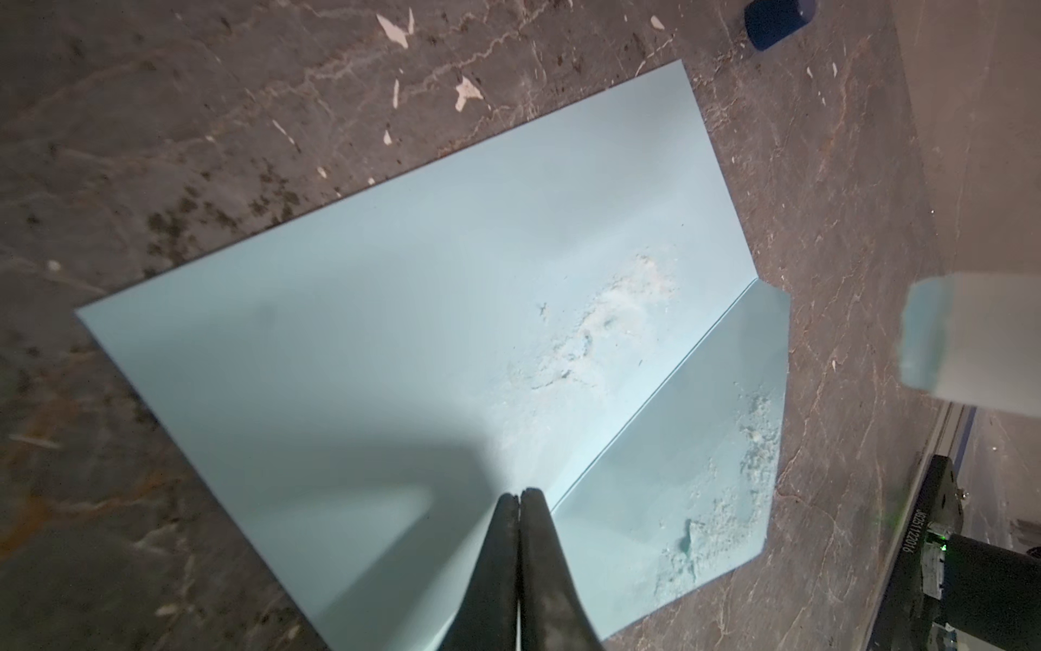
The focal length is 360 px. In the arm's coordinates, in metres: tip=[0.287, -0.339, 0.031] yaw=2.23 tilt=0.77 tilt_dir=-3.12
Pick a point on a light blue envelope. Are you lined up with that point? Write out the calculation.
Light blue envelope: pixel (406, 358)
Spot straight below the gripper: (487, 496)
Error right in the picture ≈ -0.026 m
Error up in the picture ≈ 0.038 m
Picture right, in the arm's axes = (cos(yaw), sin(yaw)) = (cos(2.23), sin(2.23)) = (-0.612, 0.790)
Picture up, in the arm's axes = (-sin(yaw), cos(yaw)) = (-0.790, -0.612)
Move = error right * picture right + error up * picture up = -0.026 * (-0.612, 0.790) + 0.038 * (-0.790, -0.612) = (-0.014, -0.044) m
Goal = tip + move = (0.287, -0.339) + (-0.014, -0.044) = (0.273, -0.383) m
Distance to move = sqrt((-0.014)^2 + (-0.044)^2) = 0.046 m
Lined up (within 0.02 m)? 0.046 >= 0.02, so no
